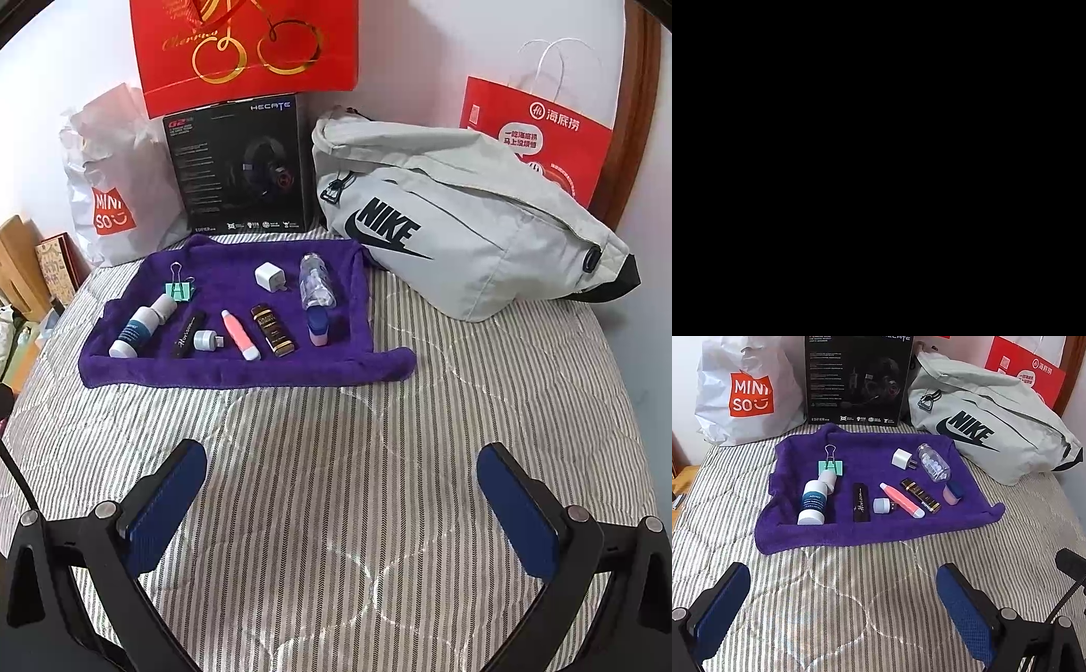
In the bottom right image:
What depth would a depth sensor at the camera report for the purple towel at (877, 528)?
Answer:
Roughly 0.305 m
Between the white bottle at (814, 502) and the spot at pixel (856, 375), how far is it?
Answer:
Roughly 0.281 m
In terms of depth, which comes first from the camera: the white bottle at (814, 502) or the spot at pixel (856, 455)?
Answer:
The white bottle at (814, 502)
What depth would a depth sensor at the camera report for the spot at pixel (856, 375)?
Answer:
Roughly 0.410 m
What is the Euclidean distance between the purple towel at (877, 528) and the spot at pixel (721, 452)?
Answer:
Roughly 0.371 m
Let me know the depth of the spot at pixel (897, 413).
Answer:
Roughly 0.497 m
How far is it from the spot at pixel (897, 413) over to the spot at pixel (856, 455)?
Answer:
Roughly 0.157 m
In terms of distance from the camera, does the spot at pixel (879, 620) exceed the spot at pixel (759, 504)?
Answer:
No
